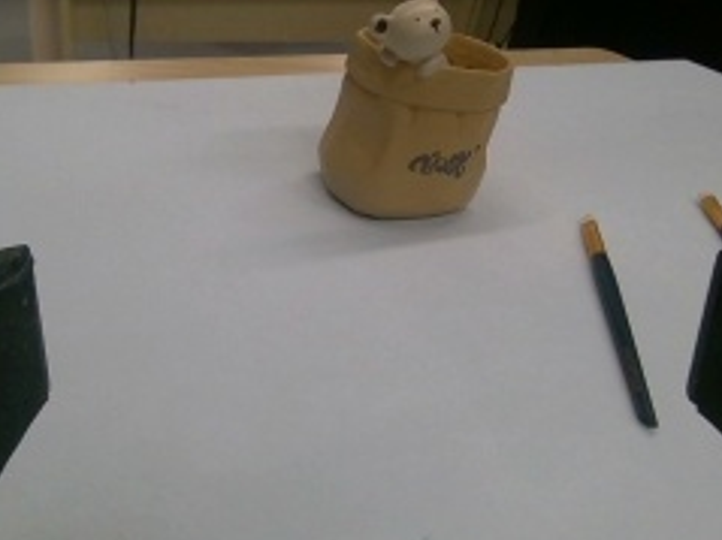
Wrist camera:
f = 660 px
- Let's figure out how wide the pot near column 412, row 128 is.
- 7.2 centimeters
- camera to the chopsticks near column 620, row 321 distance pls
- 27.1 centimeters
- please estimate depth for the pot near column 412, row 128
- 29.4 centimeters
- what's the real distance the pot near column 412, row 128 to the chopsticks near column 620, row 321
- 12.0 centimeters
